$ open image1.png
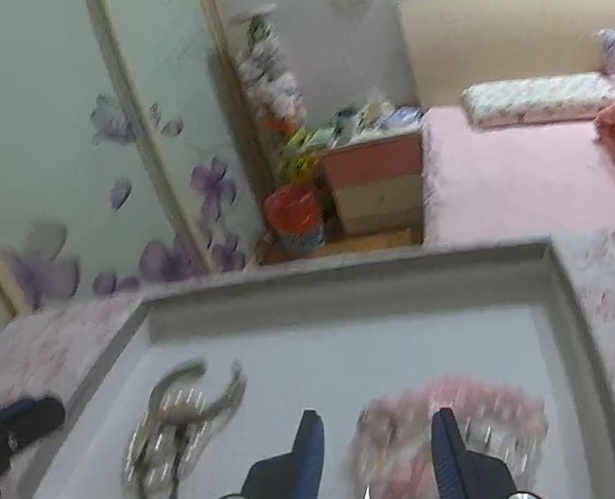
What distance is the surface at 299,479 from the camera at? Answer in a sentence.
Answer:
The estimated depth of the surface at 299,479 from the camera is 0.08 m.
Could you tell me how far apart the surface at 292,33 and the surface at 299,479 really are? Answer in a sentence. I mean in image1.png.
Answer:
The actual distance between the surface at 292,33 and the surface at 299,479 is close to 2.26 m.
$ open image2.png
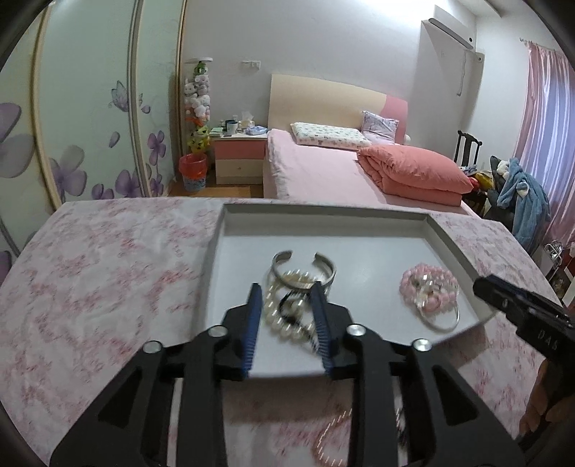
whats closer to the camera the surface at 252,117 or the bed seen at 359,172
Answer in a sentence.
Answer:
From the camera's viewpoint, the closer of the surface at 252,117 and the bed seen at 359,172 is the bed seen at 359,172.
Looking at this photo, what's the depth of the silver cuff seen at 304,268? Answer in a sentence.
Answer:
In camera coordinates, the silver cuff seen at 304,268 has a depth of 0.24 m.
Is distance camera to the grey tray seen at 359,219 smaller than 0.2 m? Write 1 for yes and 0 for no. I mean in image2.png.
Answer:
0
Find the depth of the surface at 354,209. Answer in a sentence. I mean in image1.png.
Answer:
Judging by eye, the surface at 354,209 is 2.06 m from the camera.
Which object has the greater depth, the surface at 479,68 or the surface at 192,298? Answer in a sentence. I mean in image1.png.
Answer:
Of the surface at 479,68 and the surface at 192,298, the one sitting further away is the surface at 479,68.
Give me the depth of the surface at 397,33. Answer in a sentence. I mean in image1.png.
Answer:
The surface at 397,33 lies at roughly 1.92 m from the camera.
